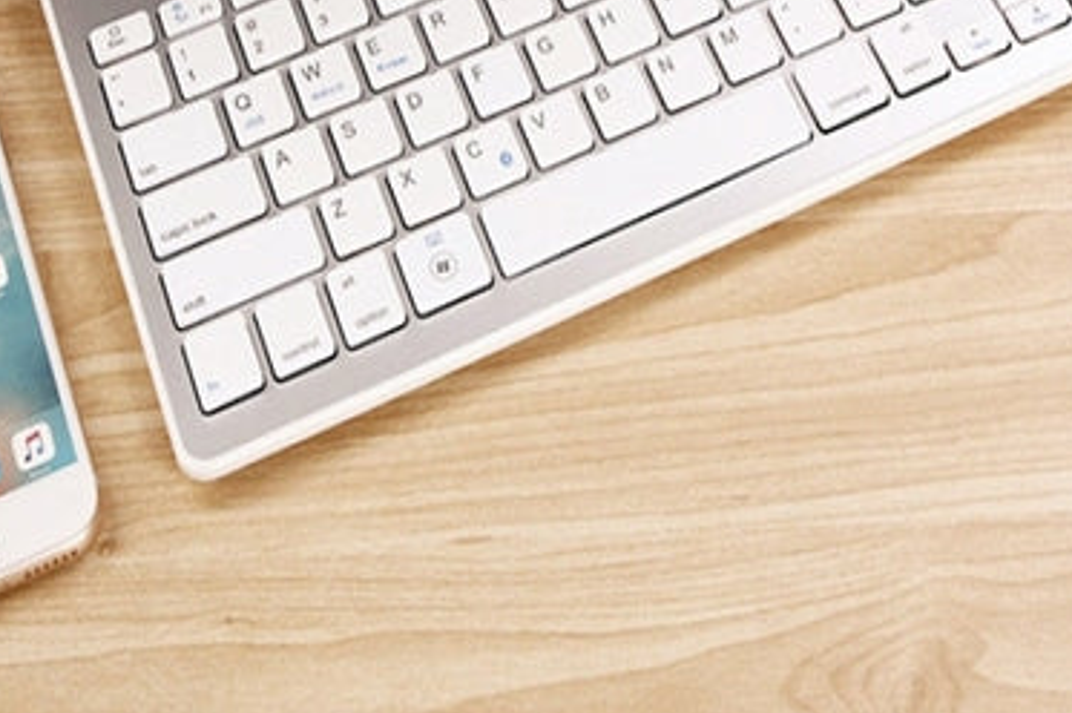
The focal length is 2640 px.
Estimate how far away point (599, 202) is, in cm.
59.9
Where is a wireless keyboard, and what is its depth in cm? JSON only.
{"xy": [564, 15], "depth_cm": 61.9}
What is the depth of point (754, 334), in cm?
60.2
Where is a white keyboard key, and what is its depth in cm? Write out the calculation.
Position in the image: (648, 165)
Edge pixels: (492, 242), (797, 107)
Size in the image = sqrt((797 - 492)^2 + (242 - 107)^2) = 334 px
Physical size: about 7.6 cm
Distance from the camera = focal length * physical size / size in the image = 2640 * 7.6 / 334 = 60.1 cm
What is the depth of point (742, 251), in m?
0.611
